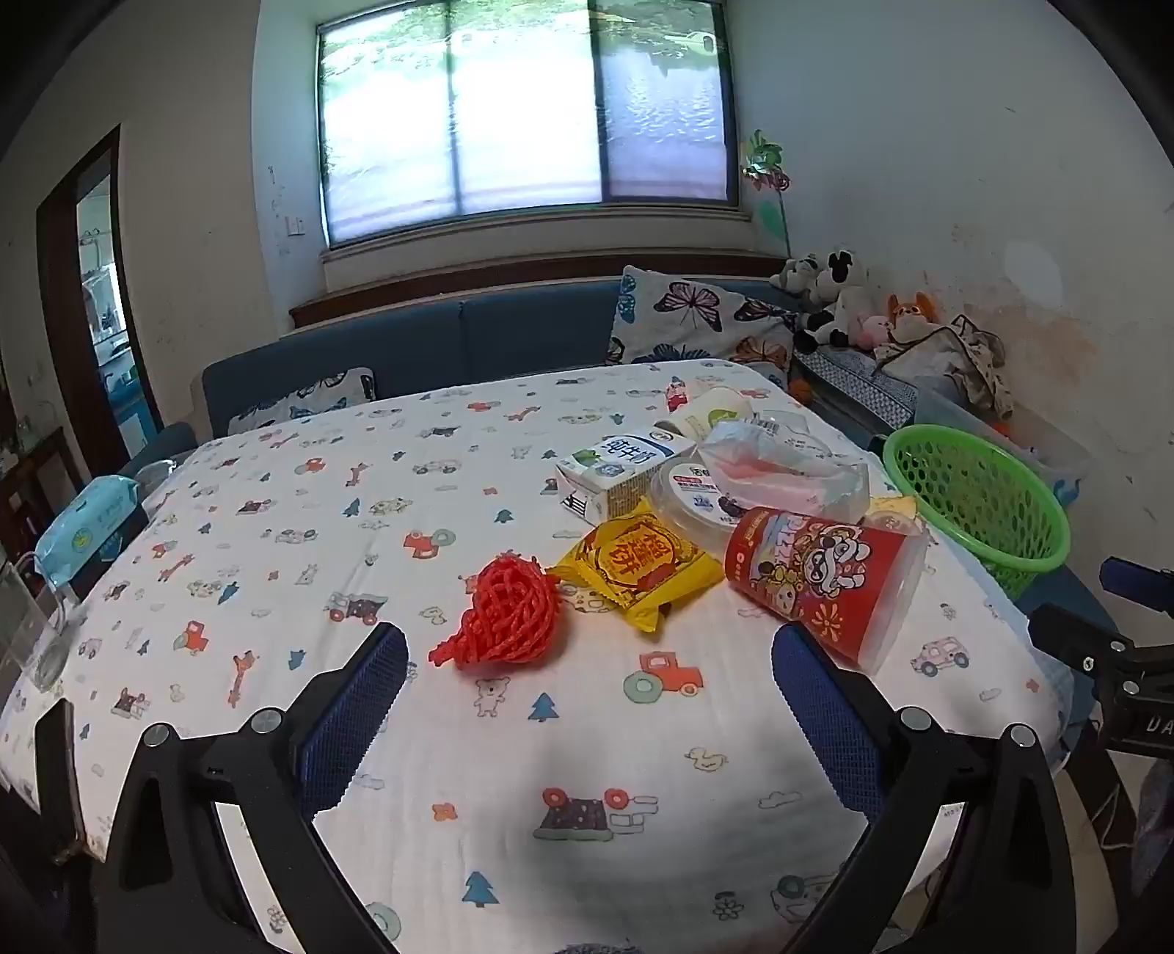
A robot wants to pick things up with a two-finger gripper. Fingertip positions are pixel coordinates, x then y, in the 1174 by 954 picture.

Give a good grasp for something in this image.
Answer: [[460, 602], [579, 640]]

